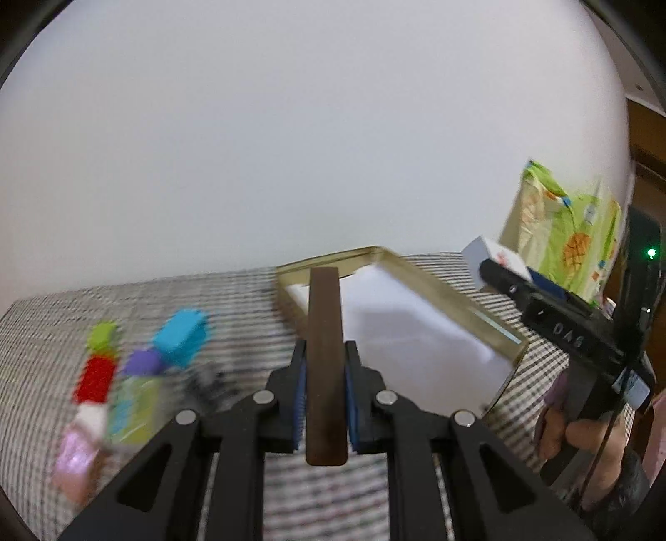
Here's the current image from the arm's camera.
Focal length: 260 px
[request] Let me know whether the cyan block @ x=181, y=337 is farther from the camera than 500 millimetres. Write 1 for yes and 0 for no.
[reply] 0
[request] What depth does the camera see the spot at pixel x=152, y=428 at?
[reply] 161 millimetres, roughly.
[request] Along the viewing direction, how far away is the thin brown comb @ x=324, y=316?
[reply] It's 129 millimetres away.
[request] Pick the farther one: the spot at pixel x=528, y=405 or the spot at pixel x=127, y=284.
[reply] That would be the spot at pixel x=127, y=284.
[request] Please tell me the depth of the spot at pixel x=508, y=318 as seen from the camera.
[reply] The spot at pixel x=508, y=318 sits about 368 millimetres away.
[request] What's the straight distance from the thin brown comb @ x=324, y=316 over to the spot at pixel x=528, y=405?
[reply] My estimate is 296 millimetres.
[request] how far is the cyan block @ x=181, y=337 from the spot at pixel x=324, y=169 in real life
[reply] Estimated: 321 millimetres.
